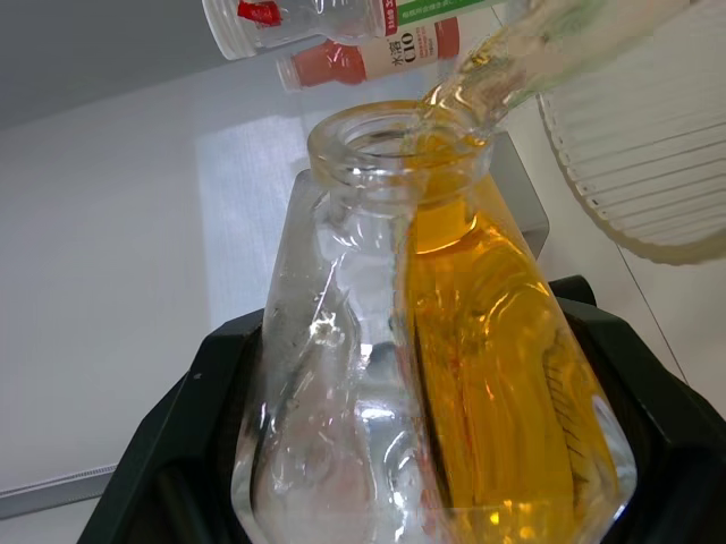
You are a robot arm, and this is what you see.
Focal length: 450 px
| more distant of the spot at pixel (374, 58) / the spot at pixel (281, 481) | The spot at pixel (374, 58) |
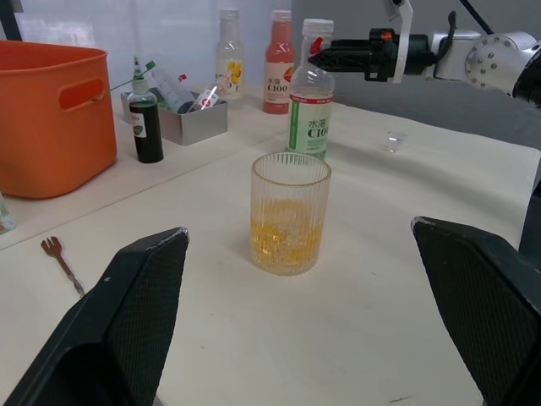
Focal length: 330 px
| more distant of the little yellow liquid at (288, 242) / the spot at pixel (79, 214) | The spot at pixel (79, 214) |
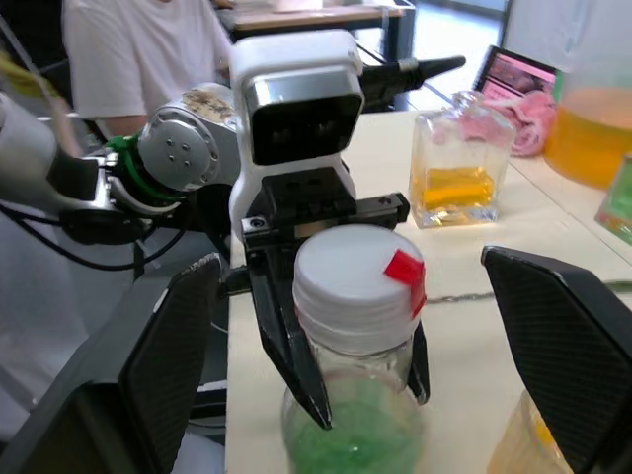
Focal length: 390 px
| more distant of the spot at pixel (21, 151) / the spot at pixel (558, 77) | The spot at pixel (558, 77) |
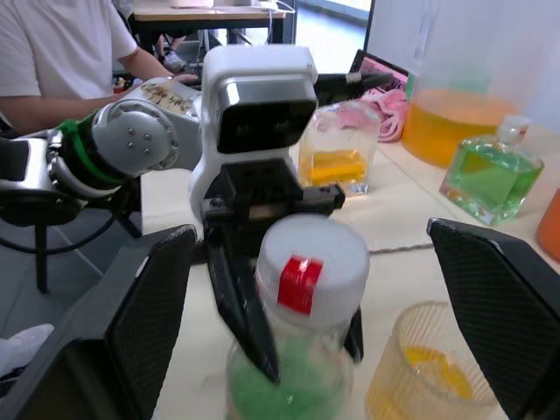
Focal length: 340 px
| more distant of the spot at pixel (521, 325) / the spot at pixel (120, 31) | The spot at pixel (120, 31) |
